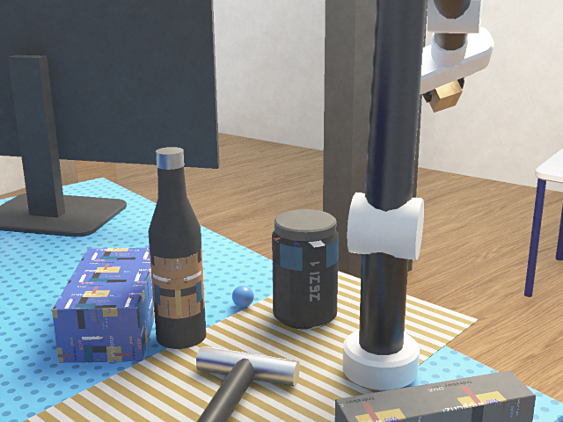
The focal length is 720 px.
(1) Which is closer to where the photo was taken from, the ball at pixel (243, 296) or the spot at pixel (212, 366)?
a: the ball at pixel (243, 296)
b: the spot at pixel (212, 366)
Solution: b: the spot at pixel (212, 366)
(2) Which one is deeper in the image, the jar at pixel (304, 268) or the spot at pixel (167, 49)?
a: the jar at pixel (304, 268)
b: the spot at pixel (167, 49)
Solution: b: the spot at pixel (167, 49)
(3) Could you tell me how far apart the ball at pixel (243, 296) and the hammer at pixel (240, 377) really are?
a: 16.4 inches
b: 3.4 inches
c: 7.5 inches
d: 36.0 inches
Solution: c: 7.5 inches
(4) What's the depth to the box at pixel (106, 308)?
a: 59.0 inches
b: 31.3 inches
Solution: b: 31.3 inches
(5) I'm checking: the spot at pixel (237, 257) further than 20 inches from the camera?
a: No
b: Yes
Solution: b: Yes
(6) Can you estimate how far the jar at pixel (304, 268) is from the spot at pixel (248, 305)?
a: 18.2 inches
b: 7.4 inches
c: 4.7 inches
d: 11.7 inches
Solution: c: 4.7 inches
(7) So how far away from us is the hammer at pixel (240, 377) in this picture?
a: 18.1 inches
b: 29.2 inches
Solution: b: 29.2 inches
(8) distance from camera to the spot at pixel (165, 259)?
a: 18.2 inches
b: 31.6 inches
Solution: b: 31.6 inches
